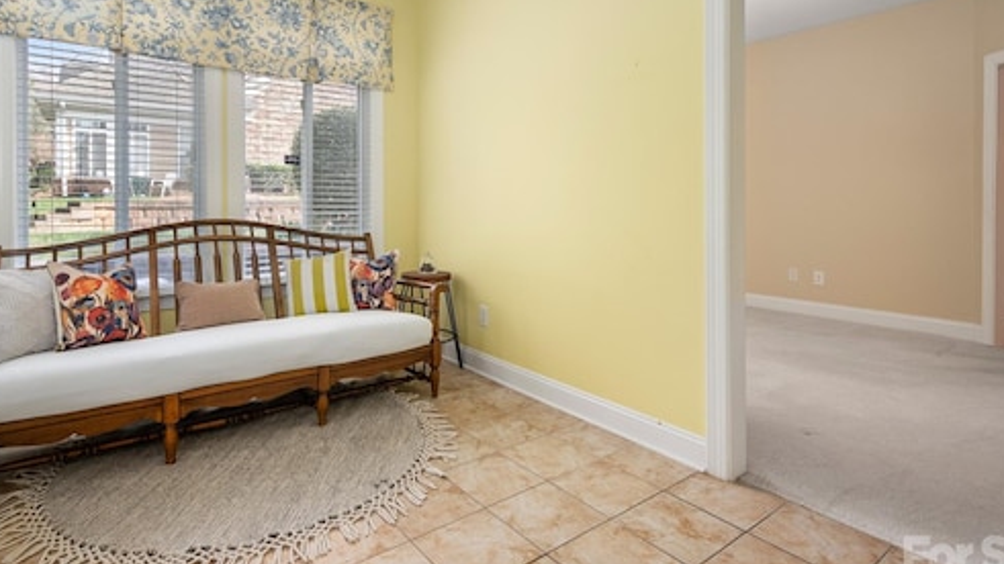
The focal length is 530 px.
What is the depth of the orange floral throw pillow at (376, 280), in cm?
320.7
